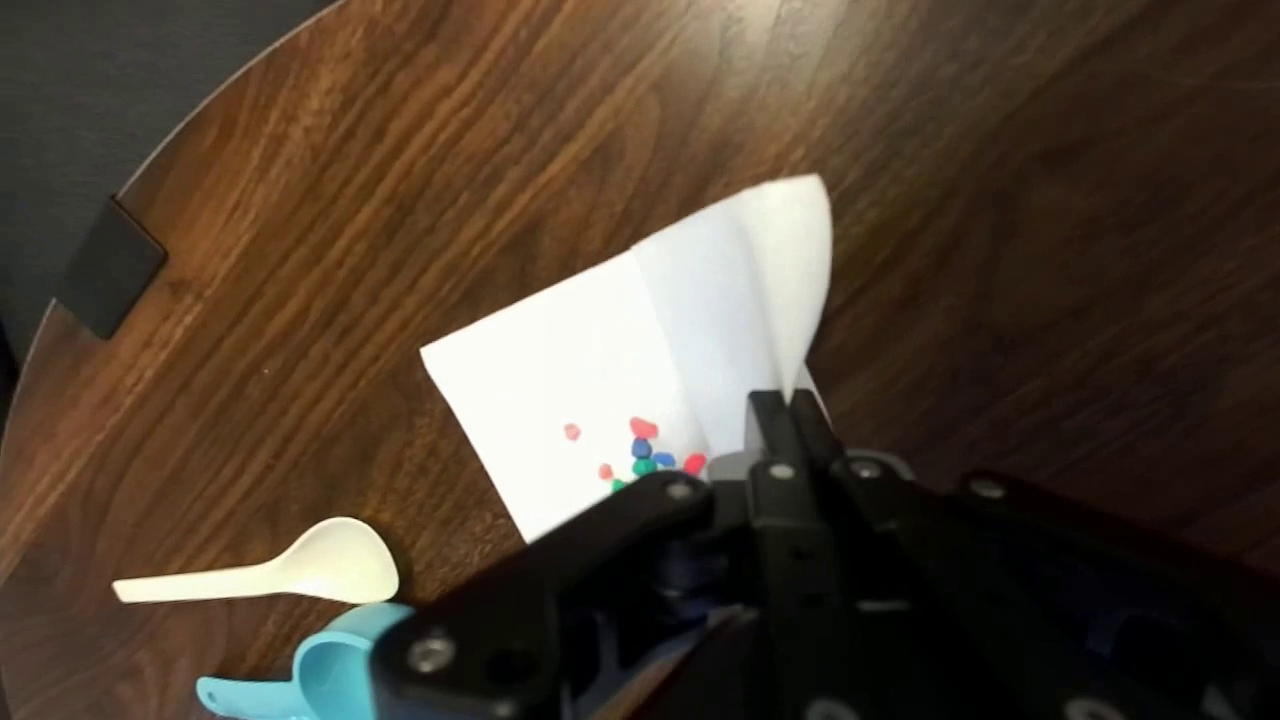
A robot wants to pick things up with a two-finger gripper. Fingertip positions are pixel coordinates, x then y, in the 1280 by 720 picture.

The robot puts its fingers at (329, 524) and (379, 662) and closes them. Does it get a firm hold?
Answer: Yes

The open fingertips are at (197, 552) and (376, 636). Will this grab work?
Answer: Yes

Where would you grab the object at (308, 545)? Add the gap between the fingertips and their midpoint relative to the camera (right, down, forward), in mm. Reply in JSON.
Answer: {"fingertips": [[258, 528], [352, 654]], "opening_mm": 63, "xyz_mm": [-133, 90, 288]}

